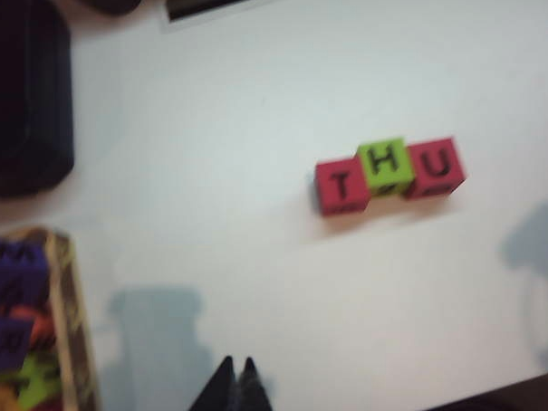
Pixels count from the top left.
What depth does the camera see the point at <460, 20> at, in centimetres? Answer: 54.3
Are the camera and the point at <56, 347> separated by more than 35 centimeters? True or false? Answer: True.
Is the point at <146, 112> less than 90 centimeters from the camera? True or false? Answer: True.
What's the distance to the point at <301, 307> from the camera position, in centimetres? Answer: 44.9
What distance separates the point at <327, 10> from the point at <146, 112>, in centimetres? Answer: 28.1
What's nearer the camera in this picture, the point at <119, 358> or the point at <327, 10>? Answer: point at <119, 358>
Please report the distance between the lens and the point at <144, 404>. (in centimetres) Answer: 43.5
